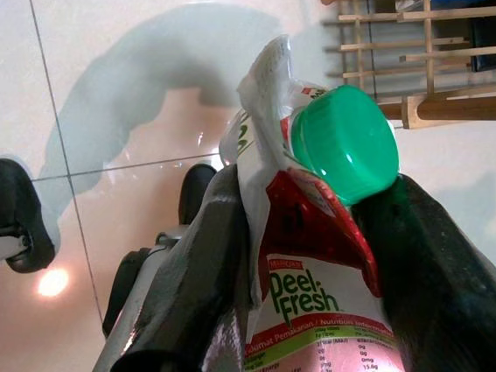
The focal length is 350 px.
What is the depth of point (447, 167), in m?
0.702
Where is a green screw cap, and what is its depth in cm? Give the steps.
Position in the image: (343, 143)
Edges: (309, 104), (390, 185)
Span in pixels = √((390 - 309)² + (185 - 104)²) = 115 px
Physical span ≈ 2.4 cm
Depth = focal length × physical span / span in pixels = 350 × 2.4 / 115 = 7.3 cm
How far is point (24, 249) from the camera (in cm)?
55.3
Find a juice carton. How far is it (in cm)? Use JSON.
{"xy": [301, 302], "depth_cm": 8.8}
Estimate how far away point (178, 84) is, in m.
0.611
